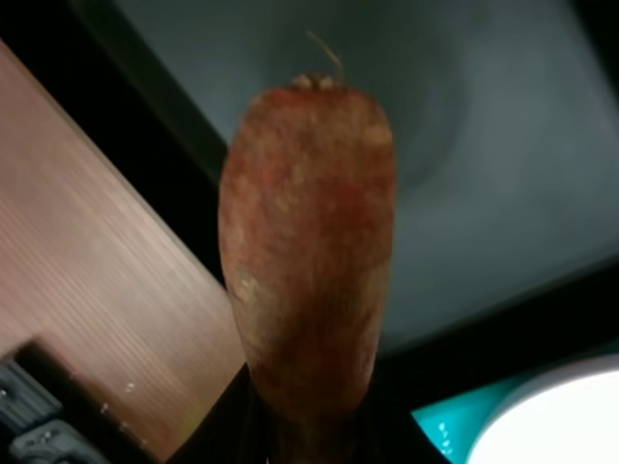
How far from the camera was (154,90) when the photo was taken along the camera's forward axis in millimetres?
196

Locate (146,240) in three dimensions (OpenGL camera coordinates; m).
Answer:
(-0.094, -0.005, -0.240)

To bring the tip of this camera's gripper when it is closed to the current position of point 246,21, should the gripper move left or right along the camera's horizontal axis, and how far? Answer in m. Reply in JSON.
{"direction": "left", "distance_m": 0.025}

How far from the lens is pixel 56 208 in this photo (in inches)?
9.53

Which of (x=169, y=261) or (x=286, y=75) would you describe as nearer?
(x=286, y=75)

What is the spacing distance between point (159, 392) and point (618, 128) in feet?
1.016

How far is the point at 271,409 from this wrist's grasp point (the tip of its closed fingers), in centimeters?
2.5

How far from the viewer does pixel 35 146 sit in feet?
0.742

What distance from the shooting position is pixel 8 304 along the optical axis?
28.8cm

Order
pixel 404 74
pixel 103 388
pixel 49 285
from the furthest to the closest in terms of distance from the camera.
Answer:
pixel 103 388 → pixel 49 285 → pixel 404 74

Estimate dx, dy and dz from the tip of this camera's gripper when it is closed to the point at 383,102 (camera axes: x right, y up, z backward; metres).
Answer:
(0.032, 0.089, -0.084)

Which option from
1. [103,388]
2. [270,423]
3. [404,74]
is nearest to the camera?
[270,423]

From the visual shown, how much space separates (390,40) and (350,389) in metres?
0.145

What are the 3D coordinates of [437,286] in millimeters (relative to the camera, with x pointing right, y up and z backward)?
(65, -28, -213)

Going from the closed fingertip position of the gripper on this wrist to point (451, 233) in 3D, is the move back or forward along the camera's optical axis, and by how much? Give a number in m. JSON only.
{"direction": "forward", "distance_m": 0.104}

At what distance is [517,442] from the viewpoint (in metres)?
0.224

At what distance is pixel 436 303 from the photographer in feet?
0.712

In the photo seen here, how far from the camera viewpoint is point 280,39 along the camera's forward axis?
0.175m

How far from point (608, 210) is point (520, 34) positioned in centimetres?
8.5

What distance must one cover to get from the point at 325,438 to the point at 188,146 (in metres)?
0.168

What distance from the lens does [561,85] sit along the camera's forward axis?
162mm

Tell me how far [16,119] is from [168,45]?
10.2cm

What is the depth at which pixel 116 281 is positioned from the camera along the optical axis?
25.9 centimetres

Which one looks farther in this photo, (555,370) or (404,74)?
(555,370)

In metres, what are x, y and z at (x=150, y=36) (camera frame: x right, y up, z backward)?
(-0.071, 0.087, -0.185)

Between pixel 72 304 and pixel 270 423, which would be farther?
pixel 72 304

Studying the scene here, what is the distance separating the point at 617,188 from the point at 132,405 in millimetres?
331
